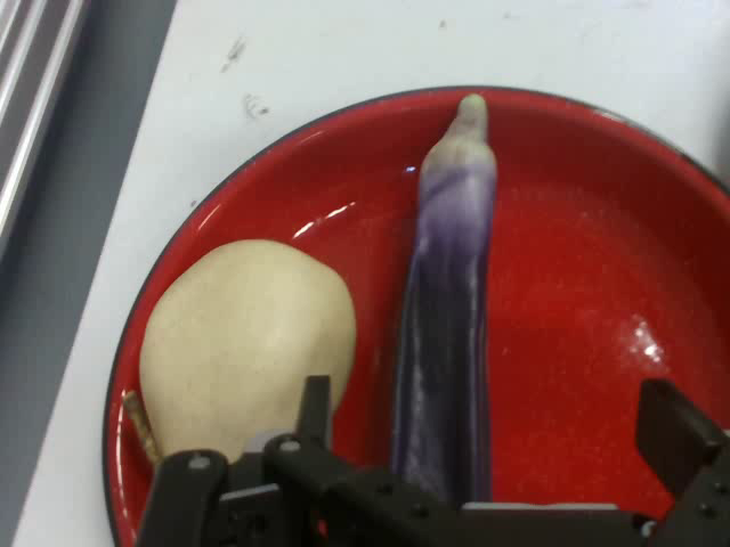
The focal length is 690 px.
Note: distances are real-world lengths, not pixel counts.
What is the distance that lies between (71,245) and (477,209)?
212 mm

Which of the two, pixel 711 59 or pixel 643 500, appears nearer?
pixel 643 500

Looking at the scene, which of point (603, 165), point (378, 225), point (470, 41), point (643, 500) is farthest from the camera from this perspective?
point (470, 41)

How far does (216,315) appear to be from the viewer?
225mm

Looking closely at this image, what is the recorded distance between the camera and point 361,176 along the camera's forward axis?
0.296 m

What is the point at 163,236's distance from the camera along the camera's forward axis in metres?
0.319

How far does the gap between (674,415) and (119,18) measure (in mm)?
361

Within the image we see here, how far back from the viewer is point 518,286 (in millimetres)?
276

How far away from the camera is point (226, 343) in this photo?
0.221 meters

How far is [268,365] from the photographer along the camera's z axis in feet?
0.712

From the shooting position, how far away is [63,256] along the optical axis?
348 millimetres

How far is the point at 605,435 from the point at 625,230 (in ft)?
0.255

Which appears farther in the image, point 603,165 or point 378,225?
point 378,225

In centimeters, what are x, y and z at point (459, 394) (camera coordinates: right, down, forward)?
(3.1, 4.1, 23.0)

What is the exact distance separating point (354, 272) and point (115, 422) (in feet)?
0.358

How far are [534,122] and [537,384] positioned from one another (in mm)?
101

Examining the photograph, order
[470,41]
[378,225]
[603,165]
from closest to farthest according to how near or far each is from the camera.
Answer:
1. [603,165]
2. [378,225]
3. [470,41]

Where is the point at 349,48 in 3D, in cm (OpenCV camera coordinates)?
(-0.8, -10.9, 33.7)

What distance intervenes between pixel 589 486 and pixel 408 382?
76mm

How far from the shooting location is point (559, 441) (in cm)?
25.3

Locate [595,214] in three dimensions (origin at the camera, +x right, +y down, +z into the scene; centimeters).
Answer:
(9.0, -2.3, 27.1)

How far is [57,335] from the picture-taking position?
334mm

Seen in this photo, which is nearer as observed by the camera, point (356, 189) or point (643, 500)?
point (643, 500)
